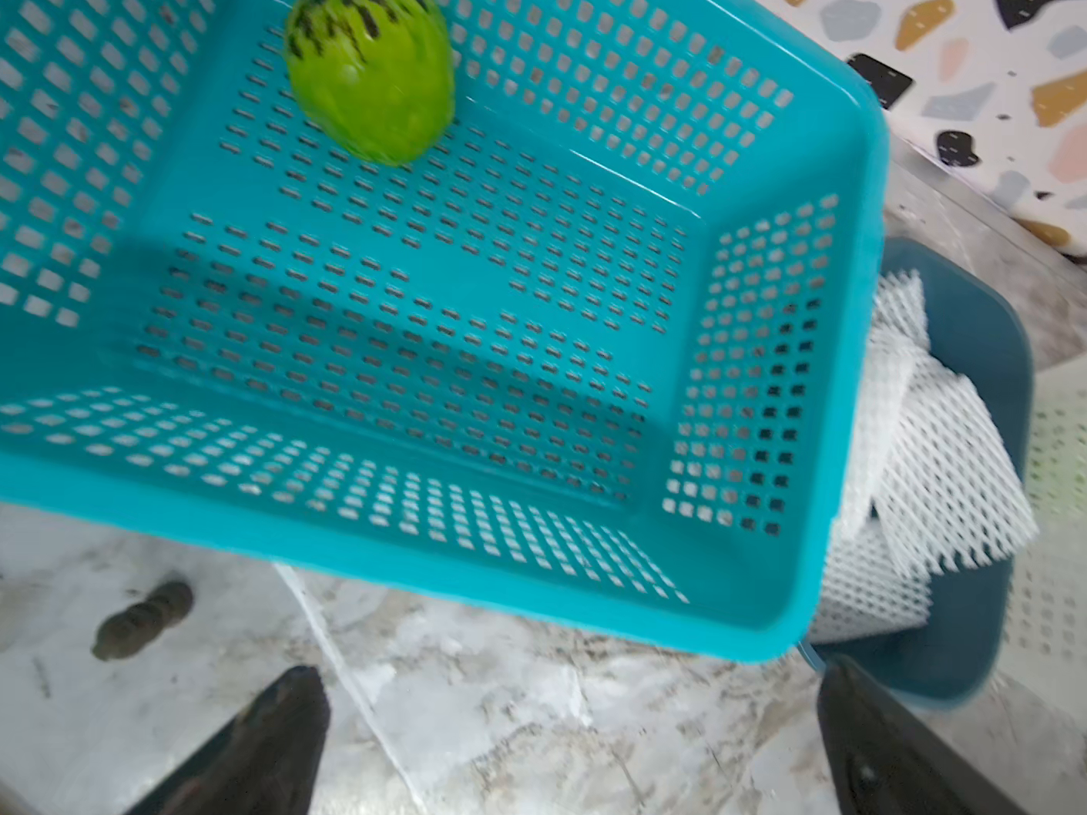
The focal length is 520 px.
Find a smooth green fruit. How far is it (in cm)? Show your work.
Position in the image: (369, 62)
Edges: (290, 78), (450, 52)
Size in the image = sqrt((450 - 290)**2 + (78 - 52)**2) = 162 px
True size ~ 6.7 cm
Distance from the camera = focal length * true size / size in the image = 520 * 6.7 / 162 = 21.5 cm
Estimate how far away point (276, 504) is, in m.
0.168
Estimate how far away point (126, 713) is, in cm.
22.5
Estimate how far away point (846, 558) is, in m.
0.322
